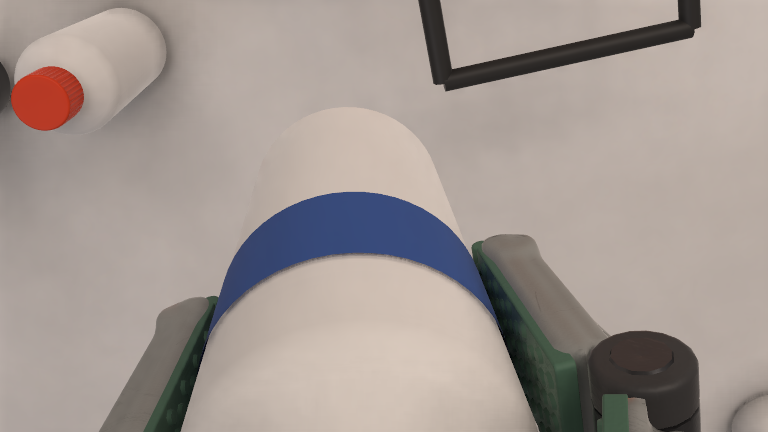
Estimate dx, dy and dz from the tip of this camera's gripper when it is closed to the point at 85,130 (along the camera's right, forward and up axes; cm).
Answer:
(-15.5, 23.8, 7.2)

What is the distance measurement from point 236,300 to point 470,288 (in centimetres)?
4.0

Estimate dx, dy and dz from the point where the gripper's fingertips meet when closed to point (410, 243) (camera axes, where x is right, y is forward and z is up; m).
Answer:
(0.010, -0.028, 0.021)

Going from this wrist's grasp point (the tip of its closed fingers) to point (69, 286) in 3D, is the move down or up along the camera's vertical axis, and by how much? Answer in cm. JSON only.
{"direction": "down", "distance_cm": 2.9}

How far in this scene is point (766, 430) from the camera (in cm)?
61.3

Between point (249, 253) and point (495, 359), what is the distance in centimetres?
5.4

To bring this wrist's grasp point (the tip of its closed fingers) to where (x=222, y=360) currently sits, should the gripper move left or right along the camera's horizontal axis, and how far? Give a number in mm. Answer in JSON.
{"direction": "left", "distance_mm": 18}

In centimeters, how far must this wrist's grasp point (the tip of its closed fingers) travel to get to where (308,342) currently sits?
5.8

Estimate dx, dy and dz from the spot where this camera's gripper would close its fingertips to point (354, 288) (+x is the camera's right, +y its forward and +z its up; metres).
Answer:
(0.001, -0.046, 0.015)

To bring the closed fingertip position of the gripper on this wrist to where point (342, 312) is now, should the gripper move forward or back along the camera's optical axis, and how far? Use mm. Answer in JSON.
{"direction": "back", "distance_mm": 53}

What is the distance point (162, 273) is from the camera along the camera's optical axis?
568mm

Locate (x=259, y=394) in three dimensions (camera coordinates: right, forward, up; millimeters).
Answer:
(-16, 97, -24)

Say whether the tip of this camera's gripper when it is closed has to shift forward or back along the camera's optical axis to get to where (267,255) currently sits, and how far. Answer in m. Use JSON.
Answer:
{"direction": "back", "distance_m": 0.026}

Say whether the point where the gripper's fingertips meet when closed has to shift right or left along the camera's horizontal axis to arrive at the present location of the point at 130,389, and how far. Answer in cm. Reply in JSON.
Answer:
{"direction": "left", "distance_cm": 4.0}

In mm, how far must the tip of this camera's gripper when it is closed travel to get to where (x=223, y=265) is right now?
429

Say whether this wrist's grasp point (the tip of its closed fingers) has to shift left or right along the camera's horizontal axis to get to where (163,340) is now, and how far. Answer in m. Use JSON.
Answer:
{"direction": "left", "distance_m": 0.038}

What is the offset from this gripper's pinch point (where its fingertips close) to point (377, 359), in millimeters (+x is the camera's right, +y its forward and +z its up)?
(5, -60, 7)

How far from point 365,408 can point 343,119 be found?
119mm

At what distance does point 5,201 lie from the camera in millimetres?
538

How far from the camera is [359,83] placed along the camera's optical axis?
52.0cm
